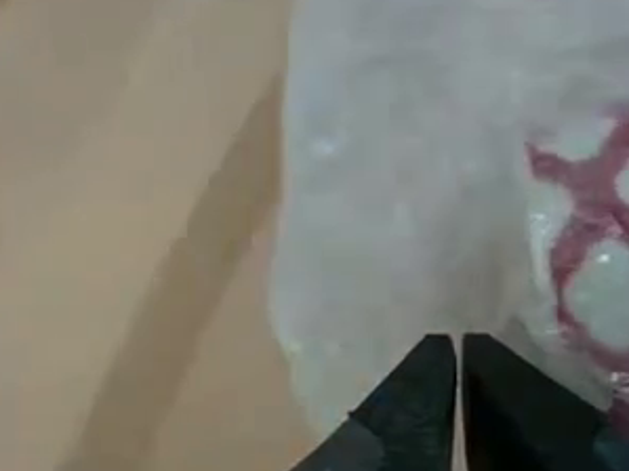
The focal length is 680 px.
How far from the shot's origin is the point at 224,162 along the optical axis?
6.47 inches

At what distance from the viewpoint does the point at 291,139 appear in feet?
0.53

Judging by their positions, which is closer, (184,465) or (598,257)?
(598,257)

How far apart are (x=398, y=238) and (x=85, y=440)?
0.247 ft

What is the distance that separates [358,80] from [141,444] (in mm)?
88

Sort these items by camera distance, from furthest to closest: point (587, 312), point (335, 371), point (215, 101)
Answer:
1. point (215, 101)
2. point (335, 371)
3. point (587, 312)

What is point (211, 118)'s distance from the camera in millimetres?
169

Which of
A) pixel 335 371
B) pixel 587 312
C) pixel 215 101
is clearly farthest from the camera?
pixel 215 101

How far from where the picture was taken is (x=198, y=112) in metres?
0.17

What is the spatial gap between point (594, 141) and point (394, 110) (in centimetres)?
4.7

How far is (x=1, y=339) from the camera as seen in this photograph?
15.1 centimetres

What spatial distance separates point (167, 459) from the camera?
140 mm

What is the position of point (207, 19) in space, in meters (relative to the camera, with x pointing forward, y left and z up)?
(0.181, 0.027, 0.055)

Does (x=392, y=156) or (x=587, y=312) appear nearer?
(x=587, y=312)

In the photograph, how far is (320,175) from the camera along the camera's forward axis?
0.15 m

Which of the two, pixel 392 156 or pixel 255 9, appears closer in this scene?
pixel 392 156

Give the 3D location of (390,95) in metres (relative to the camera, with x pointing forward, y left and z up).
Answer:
(0.144, -0.016, 0.029)

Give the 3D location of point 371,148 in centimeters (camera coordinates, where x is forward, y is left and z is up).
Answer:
(14.1, -1.2, 1.8)

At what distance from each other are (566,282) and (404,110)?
0.189 feet

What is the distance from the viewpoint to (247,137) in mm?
167

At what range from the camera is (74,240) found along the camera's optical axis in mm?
159
